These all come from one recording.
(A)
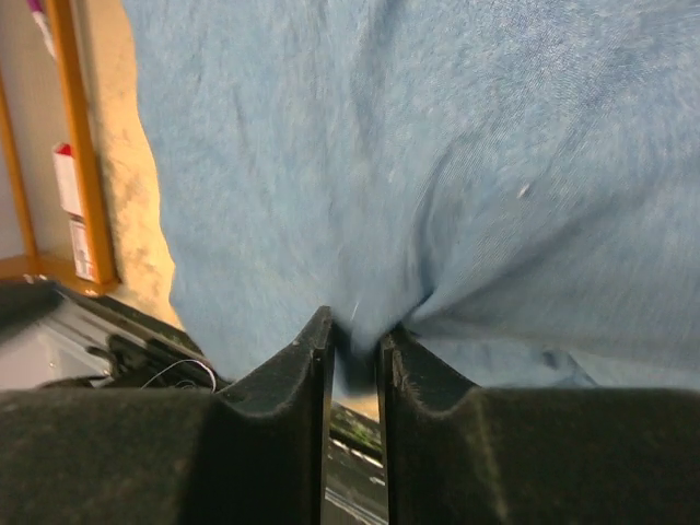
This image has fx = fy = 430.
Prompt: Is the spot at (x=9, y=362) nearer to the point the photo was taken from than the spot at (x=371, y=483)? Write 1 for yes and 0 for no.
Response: 0

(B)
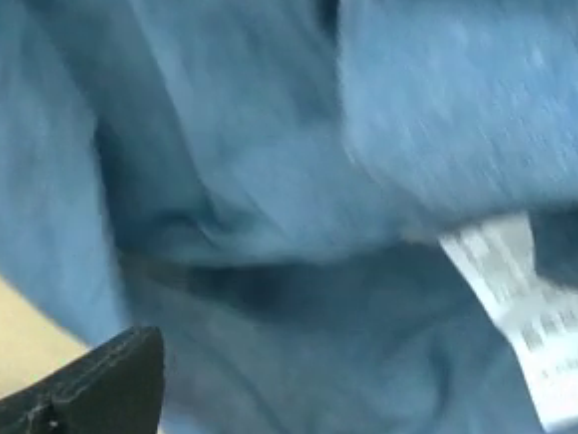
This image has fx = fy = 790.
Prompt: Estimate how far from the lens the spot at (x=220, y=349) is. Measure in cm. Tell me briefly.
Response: Close to 31.6 cm.

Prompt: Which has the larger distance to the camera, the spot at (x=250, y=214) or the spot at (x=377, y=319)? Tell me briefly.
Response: The spot at (x=377, y=319), I'd say.

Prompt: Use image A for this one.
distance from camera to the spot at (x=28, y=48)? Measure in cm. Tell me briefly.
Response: The spot at (x=28, y=48) sits about 46.9 cm away.

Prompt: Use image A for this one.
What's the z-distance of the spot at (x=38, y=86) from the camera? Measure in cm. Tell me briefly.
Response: The spot at (x=38, y=86) sits about 47.6 cm away.

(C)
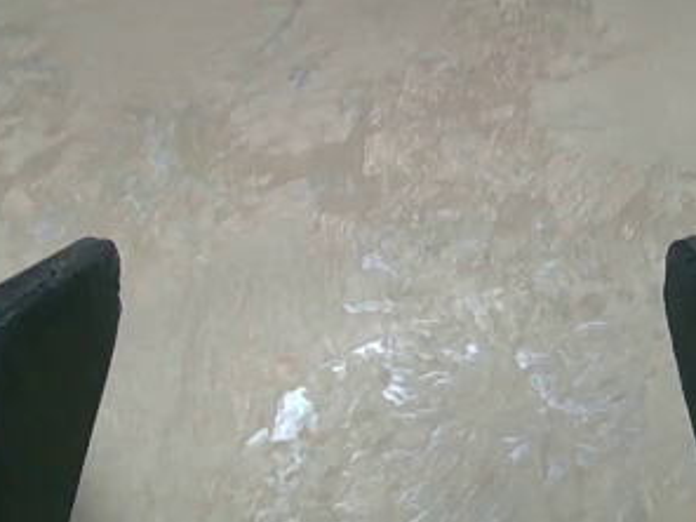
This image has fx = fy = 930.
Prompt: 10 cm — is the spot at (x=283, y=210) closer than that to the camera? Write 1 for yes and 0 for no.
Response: 0

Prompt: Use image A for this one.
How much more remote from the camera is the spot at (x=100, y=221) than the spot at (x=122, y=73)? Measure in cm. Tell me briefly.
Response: by 6.5 cm

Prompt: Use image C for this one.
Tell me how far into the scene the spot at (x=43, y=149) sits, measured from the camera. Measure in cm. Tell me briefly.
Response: That's 31.1 cm.

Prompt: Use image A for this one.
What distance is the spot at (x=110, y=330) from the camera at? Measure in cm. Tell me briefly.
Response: The camera is 55.4 cm from the spot at (x=110, y=330).

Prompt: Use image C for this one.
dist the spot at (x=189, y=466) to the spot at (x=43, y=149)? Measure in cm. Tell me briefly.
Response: Approximately 12.0 cm.

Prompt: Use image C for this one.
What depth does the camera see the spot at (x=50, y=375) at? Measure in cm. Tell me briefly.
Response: About 12.4 cm from the camera.

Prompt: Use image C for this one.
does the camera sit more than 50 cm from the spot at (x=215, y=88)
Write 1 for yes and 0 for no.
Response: 0

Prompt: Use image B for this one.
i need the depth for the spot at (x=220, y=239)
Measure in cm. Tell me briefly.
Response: The camera is 24.7 cm from the spot at (x=220, y=239).

